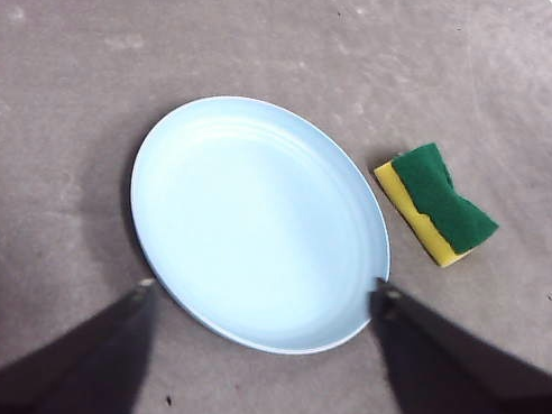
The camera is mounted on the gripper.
Query: What's the z-distance of point (x=379, y=171) from the camera?
Result: Point (x=379, y=171) sits about 47.3 centimetres away.
Query: In this picture, how far from the camera is the plate at (x=258, y=222)?
Result: 37.8 centimetres or so.
Query: the depth at the cloth at (x=438, y=203)?
Result: Roughly 44.8 centimetres.
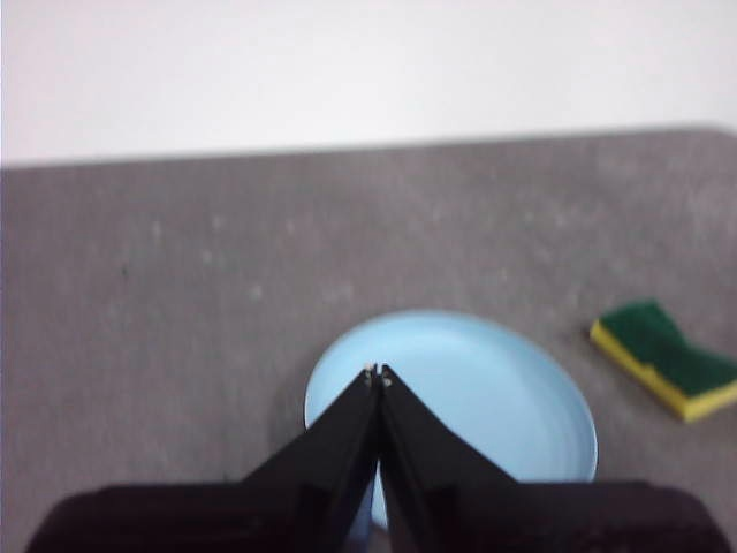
Query: What's the z-distance of point (x=55, y=483) from the camera?
Result: Point (x=55, y=483) sits about 33.1 centimetres away.
Query: In this picture, how far from the camera is the plate at (x=484, y=404)?
Result: 40.3 centimetres or so.
Query: the depth at the cloth at (x=668, y=360)?
Result: Roughly 42.5 centimetres.
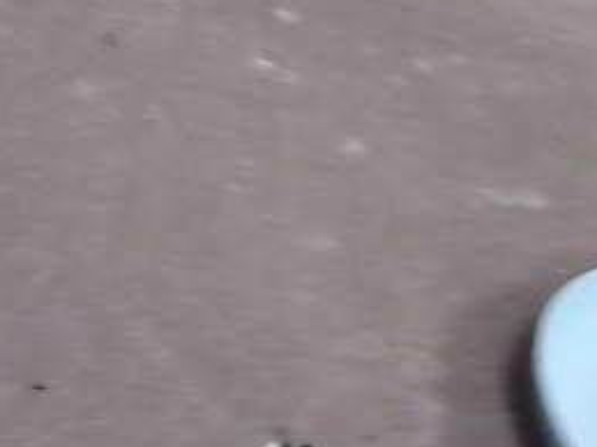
Query: What's the z-distance of point (x=517, y=17) from the camera?
Result: Point (x=517, y=17) sits about 69.7 centimetres away.
Query: In this picture, how far from the camera is point (x=328, y=116)?
Result: 50.2 centimetres or so.
Query: the depth at point (x=450, y=249)?
Result: Roughly 42.8 centimetres.
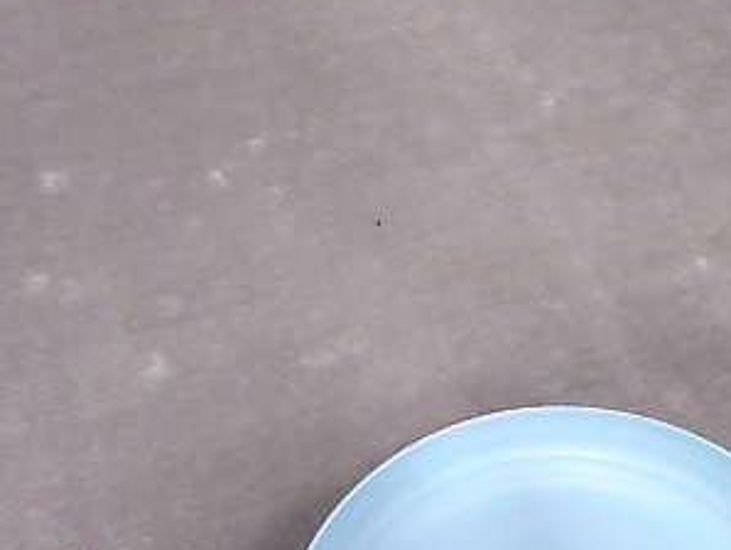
Query: What's the z-distance of point (x=356, y=278) from the camera?
Result: Point (x=356, y=278) sits about 53.1 centimetres away.
Query: In this picture, how far from the camera is point (x=702, y=96)?
Result: 61.6 centimetres or so.
Query: the depth at point (x=469, y=448)?
Result: Roughly 42.9 centimetres.
